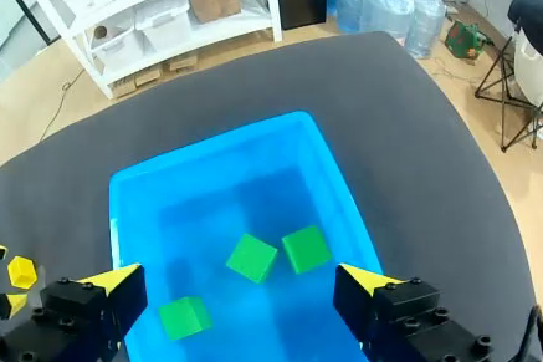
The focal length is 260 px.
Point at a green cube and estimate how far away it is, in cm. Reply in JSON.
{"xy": [254, 256], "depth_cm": 19.0}
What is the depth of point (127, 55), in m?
1.245
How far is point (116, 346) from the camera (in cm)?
6.9
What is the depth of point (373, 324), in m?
0.074
